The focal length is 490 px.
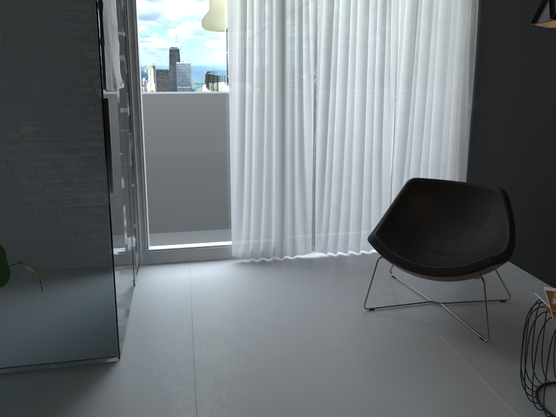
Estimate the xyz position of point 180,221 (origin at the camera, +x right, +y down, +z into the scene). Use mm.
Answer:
(-718, 92, 3642)

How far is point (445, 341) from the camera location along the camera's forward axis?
266cm

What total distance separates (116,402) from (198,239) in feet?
5.36

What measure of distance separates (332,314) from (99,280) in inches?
51.9

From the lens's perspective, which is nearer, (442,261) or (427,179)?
(442,261)

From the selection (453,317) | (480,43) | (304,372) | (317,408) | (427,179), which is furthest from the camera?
(480,43)

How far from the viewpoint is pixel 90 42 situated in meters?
2.06

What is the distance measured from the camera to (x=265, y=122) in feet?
11.3

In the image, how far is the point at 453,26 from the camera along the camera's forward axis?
3.50m

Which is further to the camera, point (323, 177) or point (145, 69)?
point (323, 177)

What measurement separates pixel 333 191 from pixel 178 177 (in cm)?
115

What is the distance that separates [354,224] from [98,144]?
2.17 metres

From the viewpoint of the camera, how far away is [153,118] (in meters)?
3.40

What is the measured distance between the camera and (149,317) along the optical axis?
2.89 m

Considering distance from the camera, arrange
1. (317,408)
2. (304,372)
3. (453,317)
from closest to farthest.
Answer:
(317,408) → (304,372) → (453,317)

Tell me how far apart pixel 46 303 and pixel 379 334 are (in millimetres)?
1688

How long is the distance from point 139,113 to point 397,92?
1852 mm

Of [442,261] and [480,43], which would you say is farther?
[480,43]

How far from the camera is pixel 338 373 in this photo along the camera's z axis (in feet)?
7.84

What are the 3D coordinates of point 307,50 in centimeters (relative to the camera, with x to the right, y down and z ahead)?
(20, -109, 333)

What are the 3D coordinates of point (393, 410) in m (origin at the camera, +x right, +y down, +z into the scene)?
(0.49, 0.84, 2.15)

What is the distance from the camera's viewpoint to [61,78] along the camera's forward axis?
208cm

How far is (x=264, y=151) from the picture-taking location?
3495mm
